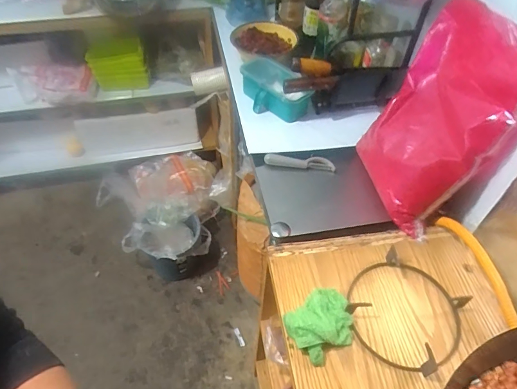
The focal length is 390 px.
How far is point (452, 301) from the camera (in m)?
0.612
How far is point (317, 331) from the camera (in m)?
0.594
